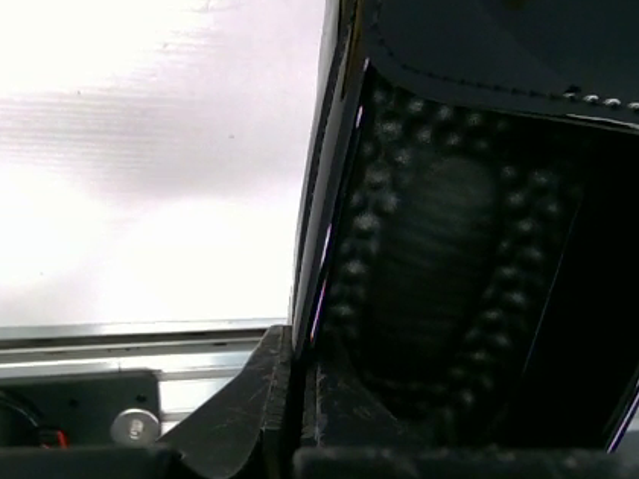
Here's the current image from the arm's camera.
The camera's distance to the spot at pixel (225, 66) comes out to 33 centimeters.
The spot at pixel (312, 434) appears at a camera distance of 8 centimeters.
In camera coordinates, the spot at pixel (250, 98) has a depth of 34 centimeters.
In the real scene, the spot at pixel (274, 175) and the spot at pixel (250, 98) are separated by 5 centimeters, point to point.
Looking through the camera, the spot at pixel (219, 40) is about 33 centimeters away.
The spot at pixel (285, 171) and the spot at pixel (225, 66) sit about 7 centimeters from each other.
